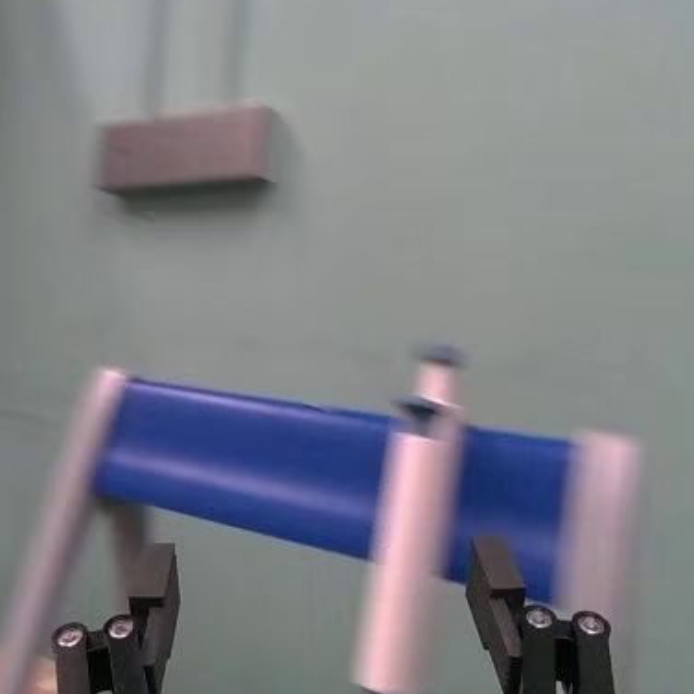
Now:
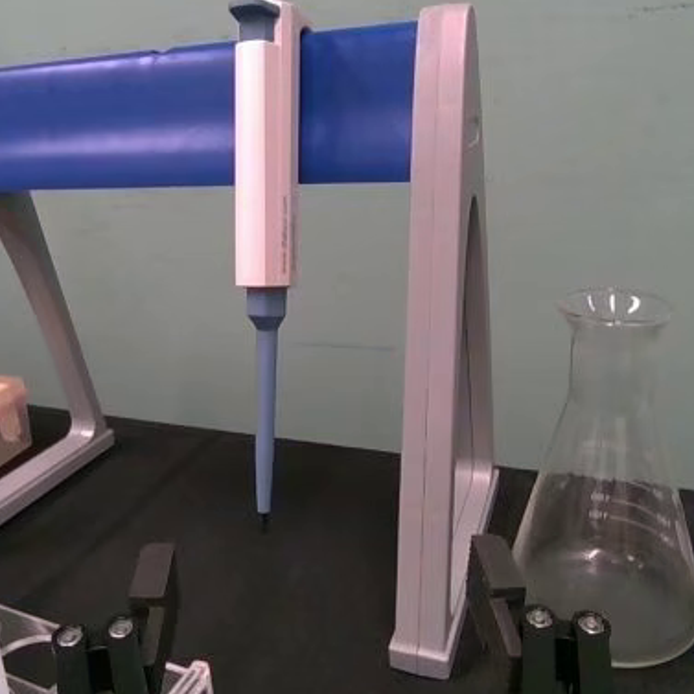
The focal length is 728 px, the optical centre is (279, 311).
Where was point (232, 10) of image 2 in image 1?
[401, 406]
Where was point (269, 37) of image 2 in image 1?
[434, 436]
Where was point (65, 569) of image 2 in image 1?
out of view
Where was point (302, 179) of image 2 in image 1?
[439, 572]
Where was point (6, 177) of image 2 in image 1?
[142, 490]
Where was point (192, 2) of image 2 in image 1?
[326, 316]
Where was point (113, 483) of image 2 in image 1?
out of view
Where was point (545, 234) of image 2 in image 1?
[661, 620]
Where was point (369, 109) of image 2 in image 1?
[518, 519]
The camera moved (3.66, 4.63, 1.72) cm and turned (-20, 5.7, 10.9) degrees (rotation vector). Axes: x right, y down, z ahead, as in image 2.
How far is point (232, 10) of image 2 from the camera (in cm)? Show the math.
Match in image 1: (401, 406)
Lens distortion: small
With the camera's turn undone = (401, 406) rotated by (20, -5.7, -10.9) degrees = (320, 132)
Parallax in y = 132 - 10 = 122 px
Pixels from centre = 132 - 311 = -179 px
Depth = (focal length * move down - pixels from centre * move ahead) / parallax = (728 * 4.63 - (-179) * 1.72) / 122 = (3370.64 - (-307.88)) / 122 = 3678.52 / 122 = 30.2 cm
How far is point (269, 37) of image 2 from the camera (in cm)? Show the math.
Match in image 1: (434, 436)
Lens distortion: small
With the camera's turn undone = (434, 436) rotated by (20, -5.7, -10.9) degrees = (357, 156)
Parallax in y = 156 - 37 = 119 px
Pixels from centre = 156 - 311 = -155 px
Depth = (focal length * move down - pixels from centre * move ahead) / parallax = (728 * 4.63 - (-155) * 1.72) / 119 = (3370.64 - (-266.6)) / 119 = 3637.24 / 119 = 30.6 cm
